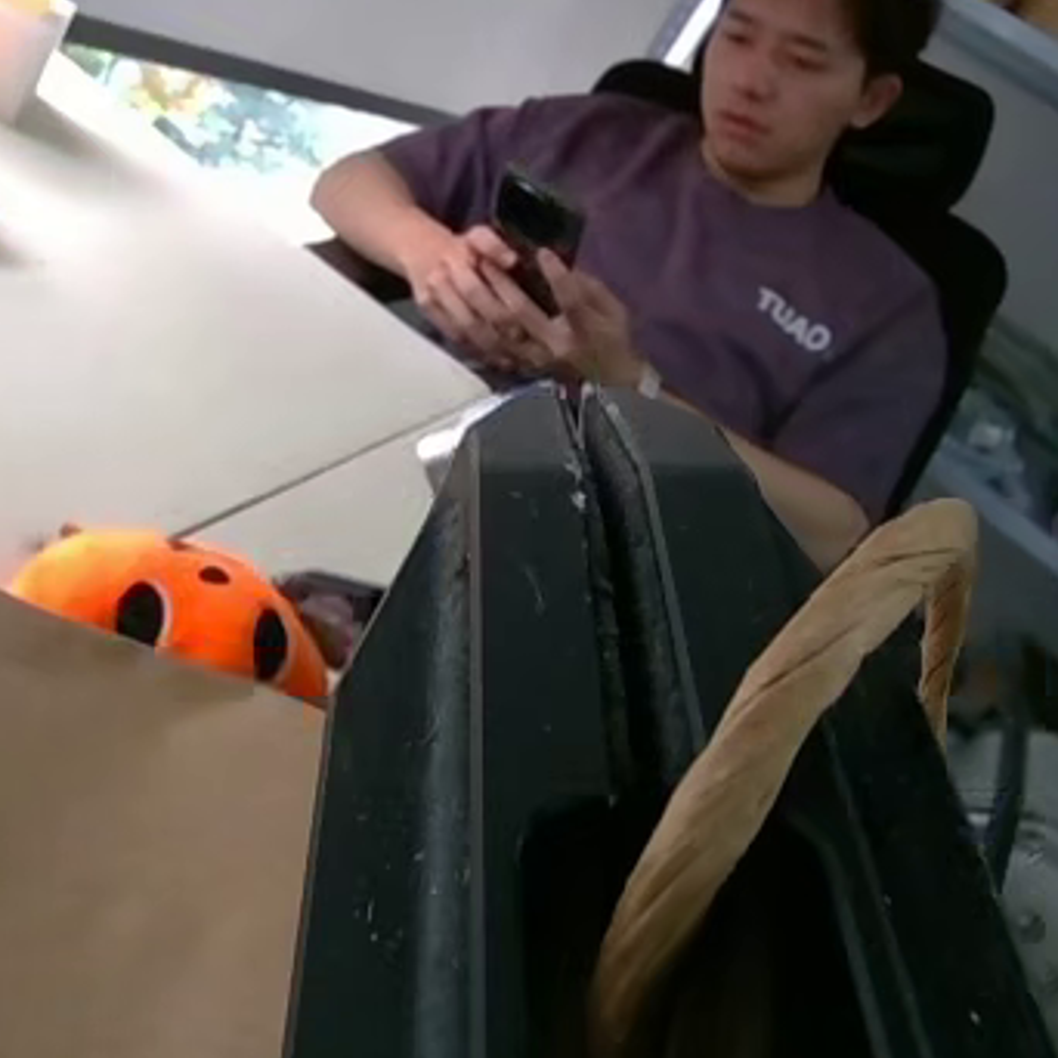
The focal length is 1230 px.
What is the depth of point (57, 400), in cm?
45.2
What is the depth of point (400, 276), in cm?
111.1
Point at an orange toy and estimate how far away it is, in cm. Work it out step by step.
Position in the image: (187, 598)
Edges: (44, 549), (312, 643)
Size in pixels = sqrt((312 - 44)^2 + (643 - 549)^2) = 284 px
Physical size ≈ 7.7 cm
Depth = focal length * physical size / size in pixels = 1230 * 7.7 / 284 = 33.3 cm
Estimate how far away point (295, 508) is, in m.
0.48
